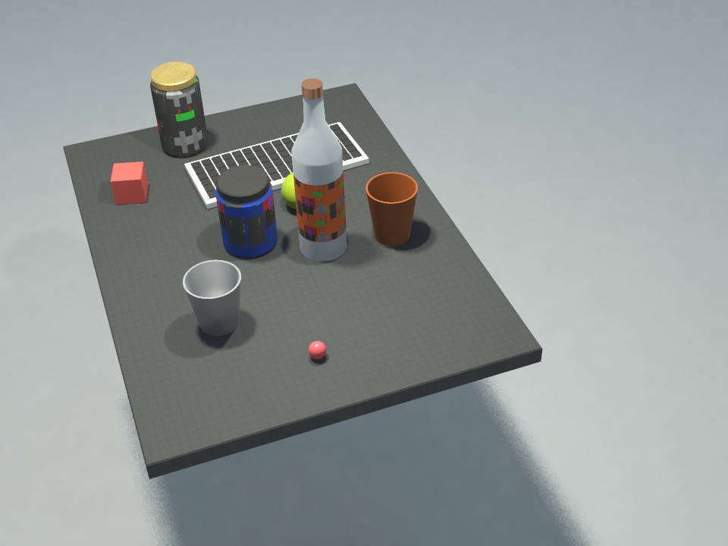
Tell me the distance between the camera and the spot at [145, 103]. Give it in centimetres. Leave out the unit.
348
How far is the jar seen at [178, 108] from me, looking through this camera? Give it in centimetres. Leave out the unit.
178
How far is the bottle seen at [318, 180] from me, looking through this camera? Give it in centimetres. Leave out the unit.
152
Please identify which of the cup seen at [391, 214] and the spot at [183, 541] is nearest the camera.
cup seen at [391, 214]
